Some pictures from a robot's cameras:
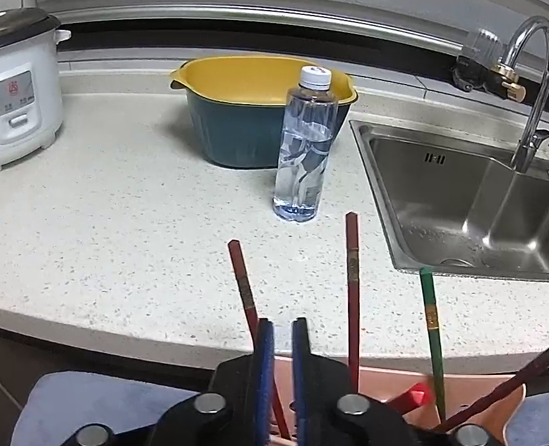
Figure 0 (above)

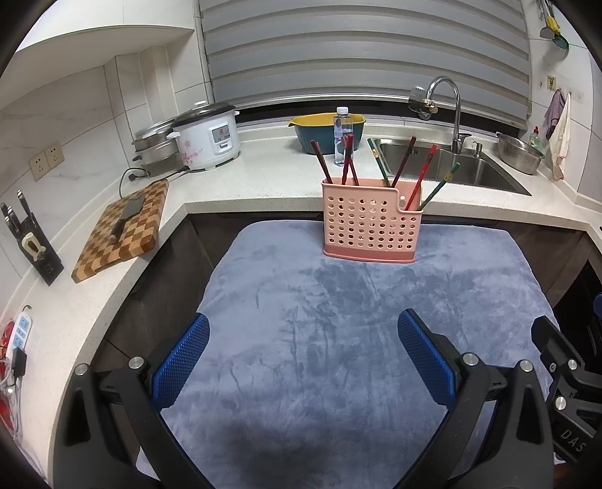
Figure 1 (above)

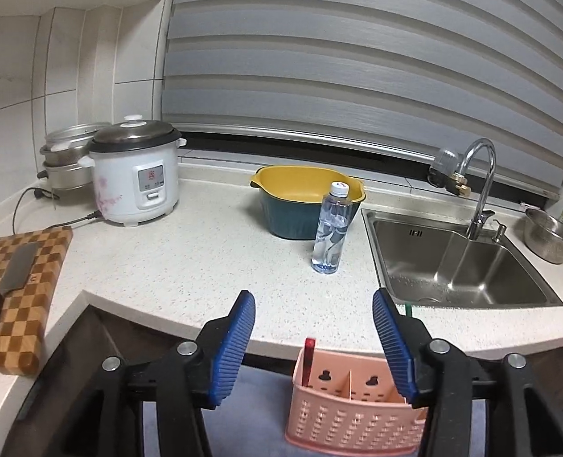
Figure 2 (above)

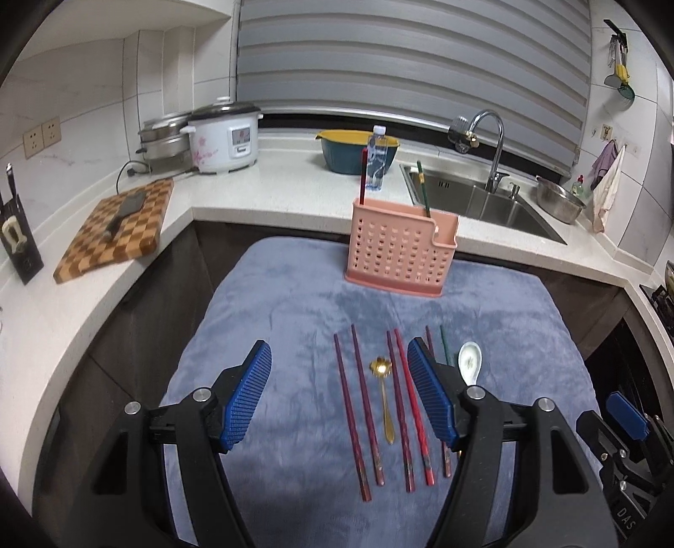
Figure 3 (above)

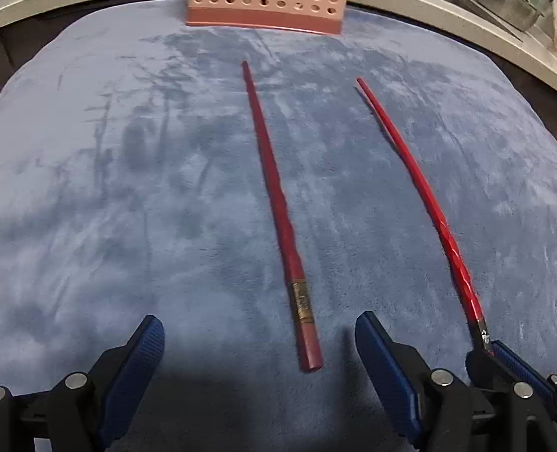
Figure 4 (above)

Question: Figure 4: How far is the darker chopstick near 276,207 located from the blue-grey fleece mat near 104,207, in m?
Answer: 0.093

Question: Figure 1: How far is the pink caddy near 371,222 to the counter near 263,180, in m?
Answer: 0.367

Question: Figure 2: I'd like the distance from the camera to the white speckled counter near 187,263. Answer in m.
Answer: 0.533

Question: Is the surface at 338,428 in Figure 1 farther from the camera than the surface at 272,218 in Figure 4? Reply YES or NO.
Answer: YES

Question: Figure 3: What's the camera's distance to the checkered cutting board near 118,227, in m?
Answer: 0.423

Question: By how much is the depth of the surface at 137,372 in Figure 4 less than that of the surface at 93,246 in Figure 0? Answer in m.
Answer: 0.312

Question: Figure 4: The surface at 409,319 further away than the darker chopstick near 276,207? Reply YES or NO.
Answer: NO

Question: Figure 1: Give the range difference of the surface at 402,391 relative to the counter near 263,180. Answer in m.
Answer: -0.405

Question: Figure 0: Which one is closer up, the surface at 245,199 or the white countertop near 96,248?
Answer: white countertop near 96,248

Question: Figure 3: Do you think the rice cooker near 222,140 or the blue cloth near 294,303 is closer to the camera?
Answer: blue cloth

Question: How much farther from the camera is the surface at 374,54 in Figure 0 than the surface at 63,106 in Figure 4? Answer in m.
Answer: 0.596

